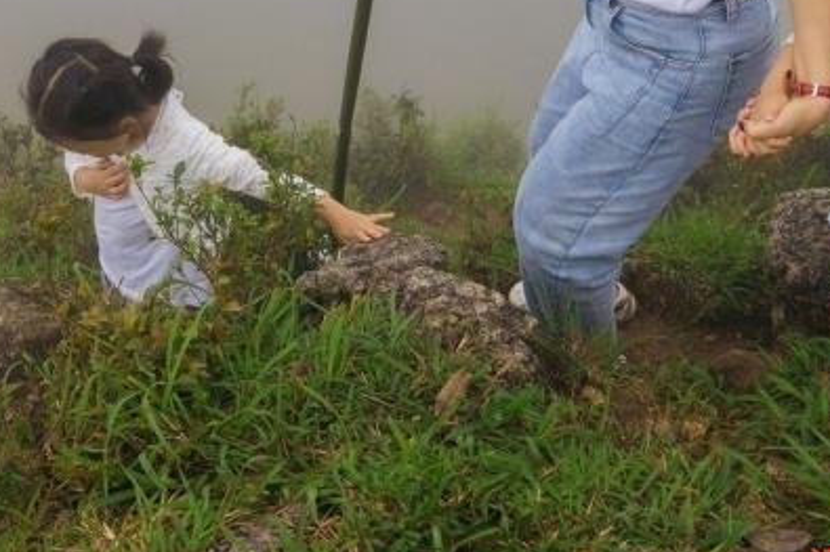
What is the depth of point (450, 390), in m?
2.357
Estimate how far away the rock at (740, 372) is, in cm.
283.2
